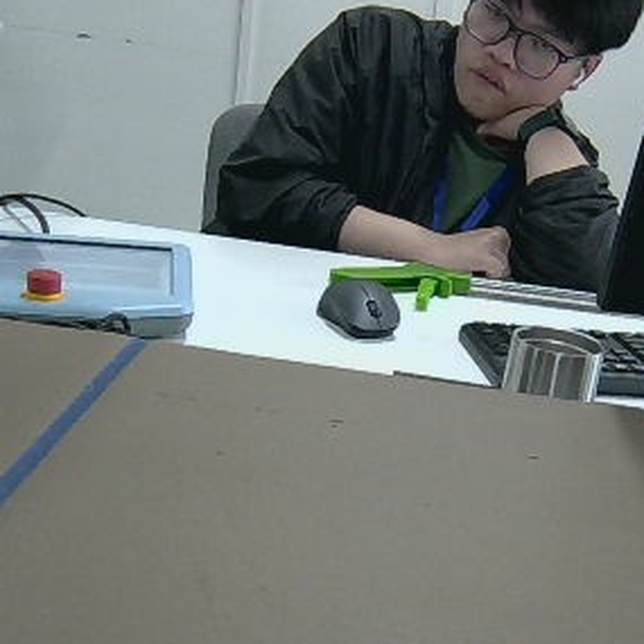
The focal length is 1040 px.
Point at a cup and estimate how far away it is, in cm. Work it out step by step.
Location: (550, 362)
Opposite edges: (508, 355), (600, 369)
Span in the image = sqrt((600 - 508)^2 + (369 - 355)^2) = 93 px
Actual span ≈ 5.6 cm
Depth = focal length * actual span / span in the image = 1040 * 5.6 / 93 = 62.6 cm
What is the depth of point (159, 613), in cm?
36.4
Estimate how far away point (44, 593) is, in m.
0.367
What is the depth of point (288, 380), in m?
0.583
